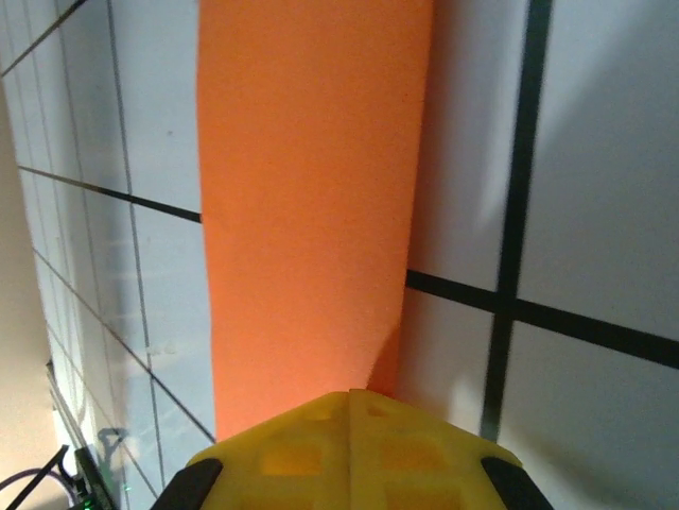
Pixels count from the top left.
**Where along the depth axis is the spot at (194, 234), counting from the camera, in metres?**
0.165 metres

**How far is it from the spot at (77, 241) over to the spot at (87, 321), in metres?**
0.071 metres

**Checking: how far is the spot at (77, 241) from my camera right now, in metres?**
0.327 metres

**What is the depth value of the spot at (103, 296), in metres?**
0.293 metres

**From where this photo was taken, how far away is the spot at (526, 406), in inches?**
2.9 inches

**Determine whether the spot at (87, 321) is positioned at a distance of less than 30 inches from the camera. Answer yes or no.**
yes

